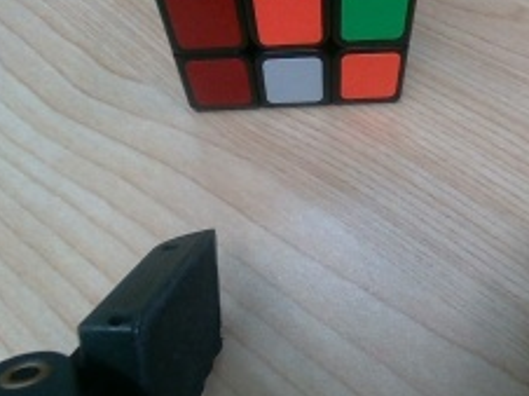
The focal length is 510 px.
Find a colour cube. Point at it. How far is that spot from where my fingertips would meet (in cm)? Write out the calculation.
Where the fingertips would meet: at (371, 275), depth ≈ 11.2 cm
Colour cube: at (289, 33), depth ≈ 11.6 cm
Forward = object depth - fingertip depth = 11.6 - 11.2 = 0.4 cm
Right of the fingertips ≈ -1.8 cm
Down from the fingertips ≈ -5.5 cm
Total distance = √(forward² + right² + down²) = √(0.4² + (-1.8)² + (-5.5)²) = 5.8 cm
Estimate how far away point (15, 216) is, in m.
0.119
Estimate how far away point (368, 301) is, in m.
0.108
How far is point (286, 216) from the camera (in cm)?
11.8
